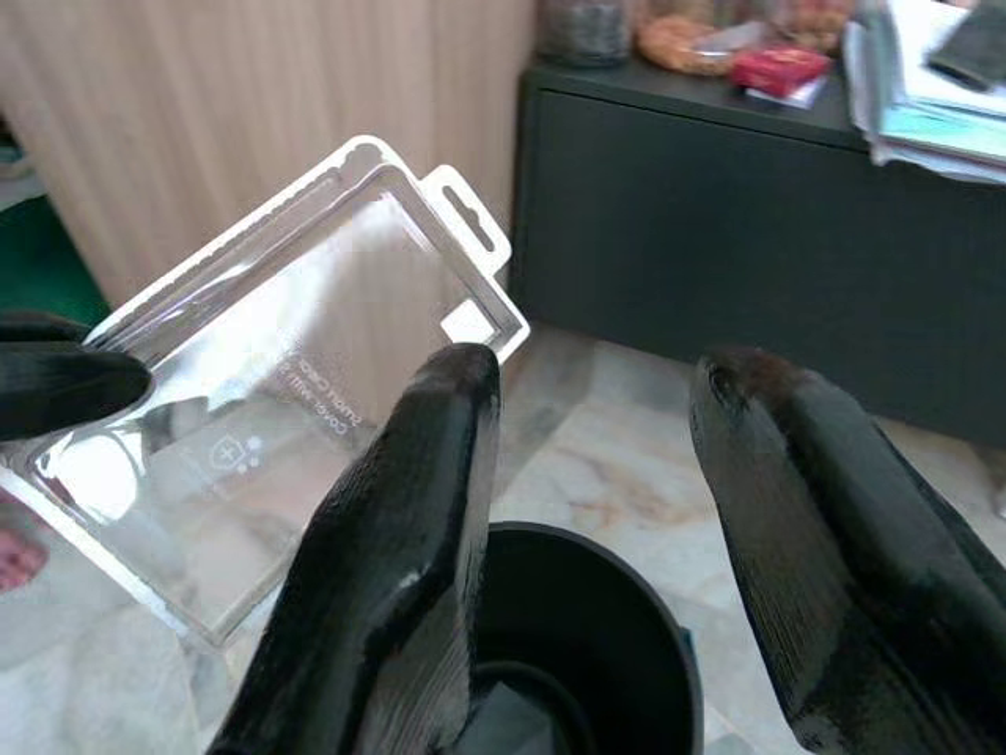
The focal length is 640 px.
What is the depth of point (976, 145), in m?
0.517
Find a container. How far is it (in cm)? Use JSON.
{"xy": [280, 345], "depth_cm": 23.1}
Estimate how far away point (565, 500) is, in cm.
89.3
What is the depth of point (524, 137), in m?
0.683
